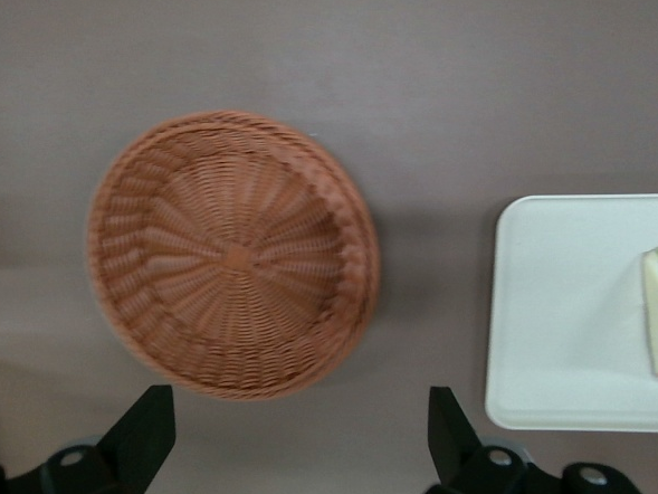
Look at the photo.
[request] Judging from the image, how far is pixel (390, 174) from pixel (399, 248)? In cm, please.
[reply] 7.8 cm.
[request] what's the real distance pixel (292, 55) to pixel (652, 184)
In cm, please.
[reply] 37.9 cm.
[request] Pick the farther one: pixel (390, 174) or pixel (260, 461).
[reply] Pixel (260, 461).
